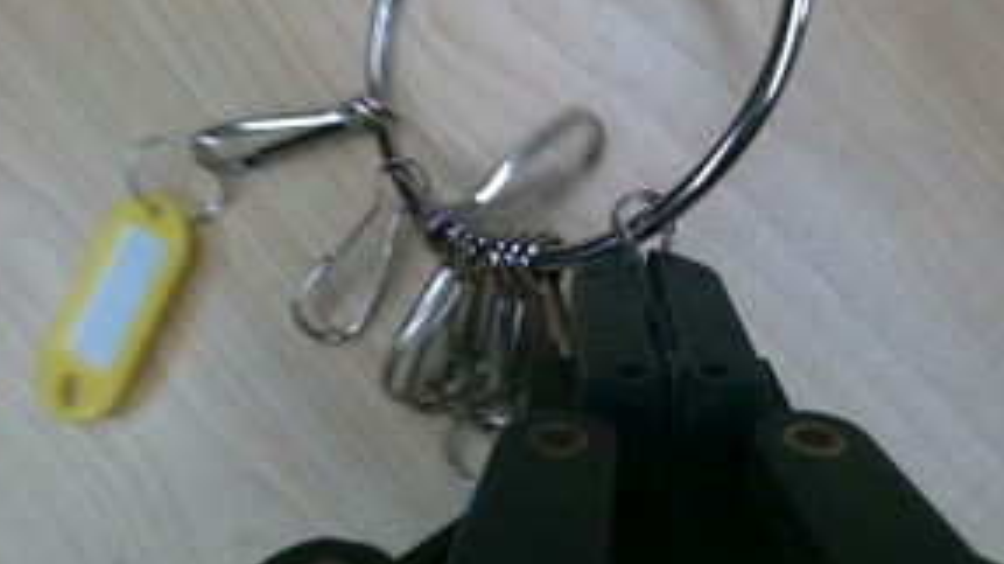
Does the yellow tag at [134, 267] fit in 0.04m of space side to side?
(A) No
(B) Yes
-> (B) Yes
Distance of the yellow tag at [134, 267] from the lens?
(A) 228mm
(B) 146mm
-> (B) 146mm
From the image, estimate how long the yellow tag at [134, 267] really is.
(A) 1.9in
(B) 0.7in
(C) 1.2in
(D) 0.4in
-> (A) 1.9in
